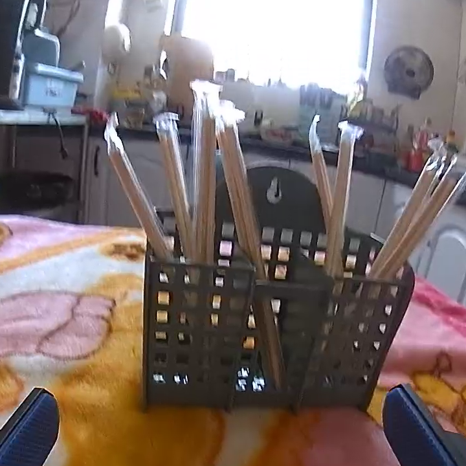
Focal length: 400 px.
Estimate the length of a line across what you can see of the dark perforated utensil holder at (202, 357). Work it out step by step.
Physical span: about 17.3 cm
Opposite edges: (276, 406), (280, 168)
Span in pixels = sqrt((280 - 276)^2 + (406 - 168)^2) = 238 px
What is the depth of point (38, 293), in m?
0.395
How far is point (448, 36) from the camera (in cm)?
166.2
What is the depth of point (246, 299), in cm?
23.7
